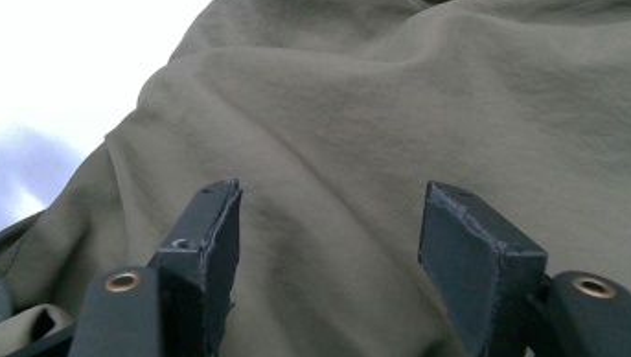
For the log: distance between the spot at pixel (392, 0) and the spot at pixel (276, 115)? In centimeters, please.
Roughly 9 centimeters
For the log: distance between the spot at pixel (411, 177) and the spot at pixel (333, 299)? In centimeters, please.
Roughly 5 centimeters
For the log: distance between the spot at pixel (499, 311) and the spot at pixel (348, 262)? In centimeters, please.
Roughly 4 centimeters
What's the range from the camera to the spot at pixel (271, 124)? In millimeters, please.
Roughly 143 millimeters
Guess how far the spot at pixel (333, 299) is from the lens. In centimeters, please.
Roughly 10 centimeters
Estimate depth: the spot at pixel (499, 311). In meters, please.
Roughly 0.07 meters
